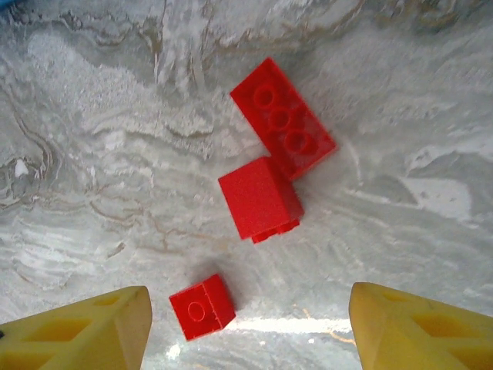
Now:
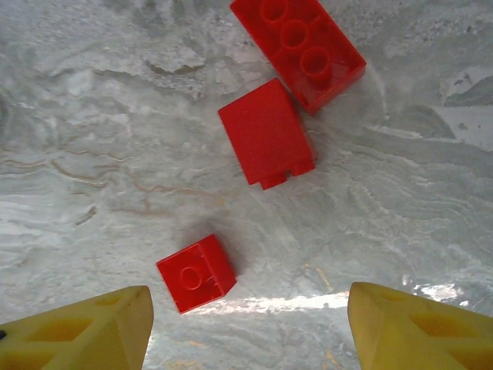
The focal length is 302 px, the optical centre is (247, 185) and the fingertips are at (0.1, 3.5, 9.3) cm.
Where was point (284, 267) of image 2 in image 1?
[276, 306]
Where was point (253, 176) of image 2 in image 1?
[245, 232]
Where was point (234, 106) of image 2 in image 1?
[230, 176]
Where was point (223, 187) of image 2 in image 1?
[226, 234]
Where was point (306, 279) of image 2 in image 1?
[294, 317]
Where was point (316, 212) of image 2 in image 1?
[302, 260]
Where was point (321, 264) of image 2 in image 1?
[307, 305]
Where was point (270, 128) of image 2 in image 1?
[257, 196]
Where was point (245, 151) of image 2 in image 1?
[238, 212]
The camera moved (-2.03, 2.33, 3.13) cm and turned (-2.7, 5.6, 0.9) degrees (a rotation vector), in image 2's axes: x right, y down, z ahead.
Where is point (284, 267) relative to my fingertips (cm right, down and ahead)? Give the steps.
Match in image 1: (276, 306)
Lens distortion: small
Corrected for the turn = (276, 306) rotated by (2.7, -5.6, -0.9) degrees = (248, 289)
Shift in x = 248 - 284 = -36 px
Pixels from centre = 248 - 247 = 1 px
Depth = (focal length × move right - pixels from centre × move ahead) / shift = (302 × (-2.03) - 1 × 3.13) / (-36) = (-613.06 - 3.13) / (-36) = -616.19 / (-36) = 17.1 cm
Right of the camera = (x - centre x) × depth / focal length = (284 - 247) × 17.1 / 302 = 2.1 cm
Down from the camera = (y - centre y) × depth / focal length = (267 - 185) × 17.1 / 302 = 4.6 cm
From the fingertips = (right, down, depth) - fingertips = (2.1, 4.6, 17.1) - (0.1, 3.5, 9.3) = (2.0, 1.1, 7.8) cm
Would the fingertips close on that exact spot? no
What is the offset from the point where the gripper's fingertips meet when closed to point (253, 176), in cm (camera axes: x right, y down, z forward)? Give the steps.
Match in image 1: (245, 232)
Lens distortion: small
Corrected for the turn = (245, 232) rotated by (2.7, -5.6, -0.9) degrees = (216, 218)
Shift in y = 218 - 176 = 42 px
Pixels from centre = 218 - 185 = 33 px
Depth = (focal length × move down - pixels from centre × move ahead) / shift = (302 × 2.33 - 33 × 3.13) / 42 = (703.66 - 103.29) / 42 = 600.37 / 42 = 14.3 cm
Right of the camera = (x - centre x) × depth / focal length = (253 - 247) × 14.3 / 302 = 0.3 cm
Down from the camera = (y - centre y) × depth / focal length = (176 - 185) × 14.3 / 302 = -0.4 cm
From the fingertips = (right, down, depth) - fingertips = (0.3, -0.4, 14.3) - (0.1, 3.5, 9.3) = (0.2, -3.9, 5.0) cm
Would the fingertips close on that exact spot? no
